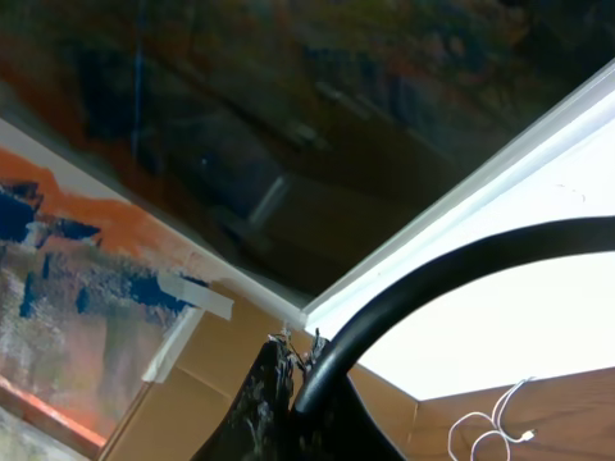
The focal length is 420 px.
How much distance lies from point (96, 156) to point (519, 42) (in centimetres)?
144.5

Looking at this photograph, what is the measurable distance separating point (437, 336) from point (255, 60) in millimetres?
1036

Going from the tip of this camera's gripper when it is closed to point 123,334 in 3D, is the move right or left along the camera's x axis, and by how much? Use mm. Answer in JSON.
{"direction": "left", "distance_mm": 399}

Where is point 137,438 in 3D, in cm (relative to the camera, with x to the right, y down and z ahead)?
(-33.8, 41.5, 81.0)

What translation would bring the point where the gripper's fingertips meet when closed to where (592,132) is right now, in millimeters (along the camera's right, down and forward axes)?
(284, -131, 322)

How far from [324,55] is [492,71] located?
0.646 meters

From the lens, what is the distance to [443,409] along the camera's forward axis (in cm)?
95.9

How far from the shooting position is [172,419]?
0.848 metres

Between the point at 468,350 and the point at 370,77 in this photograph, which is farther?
the point at 370,77

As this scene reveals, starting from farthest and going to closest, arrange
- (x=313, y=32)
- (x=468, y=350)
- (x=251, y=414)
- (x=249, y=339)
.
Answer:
1. (x=313, y=32)
2. (x=249, y=339)
3. (x=468, y=350)
4. (x=251, y=414)

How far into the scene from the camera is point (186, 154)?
1.138 meters

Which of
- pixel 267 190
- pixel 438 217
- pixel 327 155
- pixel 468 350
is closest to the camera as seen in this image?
pixel 438 217

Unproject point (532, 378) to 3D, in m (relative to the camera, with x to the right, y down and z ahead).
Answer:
(0.413, 0.272, 0.777)

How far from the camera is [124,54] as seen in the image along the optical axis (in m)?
1.179

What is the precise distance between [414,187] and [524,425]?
820 mm

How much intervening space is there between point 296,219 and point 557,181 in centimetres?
76.6

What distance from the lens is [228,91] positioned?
1273 millimetres

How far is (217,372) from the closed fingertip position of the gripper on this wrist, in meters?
0.898

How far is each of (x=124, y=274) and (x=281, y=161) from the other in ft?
1.792

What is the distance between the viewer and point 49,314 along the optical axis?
0.855 metres

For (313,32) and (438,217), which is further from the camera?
(313,32)

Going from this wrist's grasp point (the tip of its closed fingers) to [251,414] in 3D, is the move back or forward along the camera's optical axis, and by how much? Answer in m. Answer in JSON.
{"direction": "back", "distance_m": 0.033}

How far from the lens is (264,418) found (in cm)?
6.1

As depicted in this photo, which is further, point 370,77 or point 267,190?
point 370,77

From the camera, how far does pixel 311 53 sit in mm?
1471

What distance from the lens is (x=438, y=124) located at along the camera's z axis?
1561mm

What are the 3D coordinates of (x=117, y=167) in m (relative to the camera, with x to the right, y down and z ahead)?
(-0.496, -0.165, 1.060)
